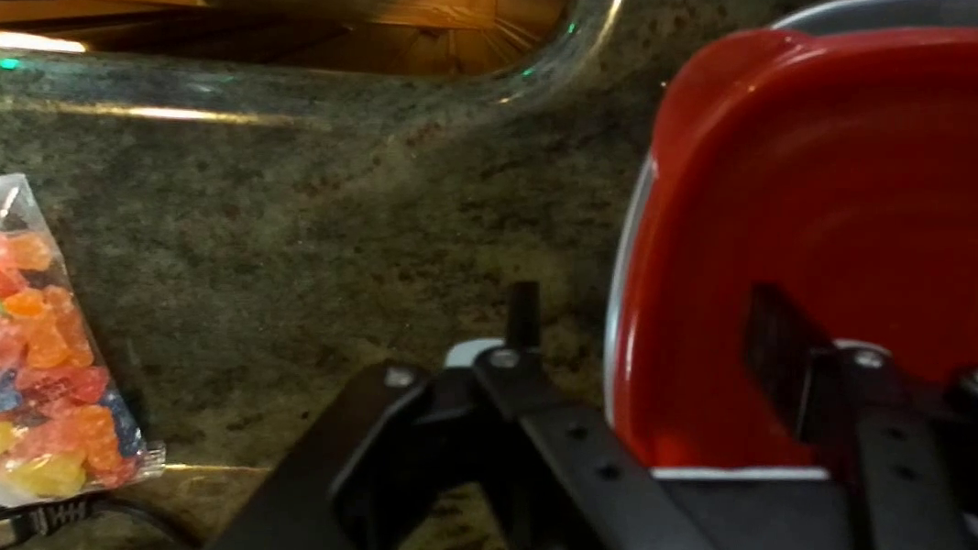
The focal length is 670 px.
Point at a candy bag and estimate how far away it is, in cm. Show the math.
Pixel: (34, 435)
Opposite edges: (44, 222), (44, 500)
Size in pixels = 500 - 222 = 278 px
True size ≈ 10.8 cm
Distance from the camera = focal length × true size / size in pixels = 670 × 10.8 / 278 = 26.0 cm
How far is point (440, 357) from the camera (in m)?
0.274
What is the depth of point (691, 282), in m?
0.176
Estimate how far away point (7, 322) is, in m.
0.233
